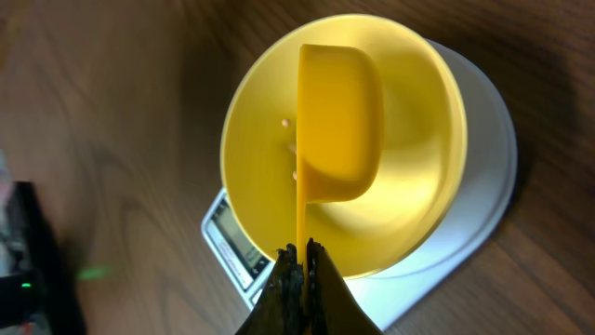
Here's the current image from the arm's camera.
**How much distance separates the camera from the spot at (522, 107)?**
The depth at the spot at (522, 107) is 0.168 metres.

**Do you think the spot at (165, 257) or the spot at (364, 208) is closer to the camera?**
In this photo, of the spot at (165, 257) and the spot at (364, 208), the one closer to the camera is the spot at (364, 208).

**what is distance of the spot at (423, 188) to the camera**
The camera is separated from the spot at (423, 188) by 0.142 metres.

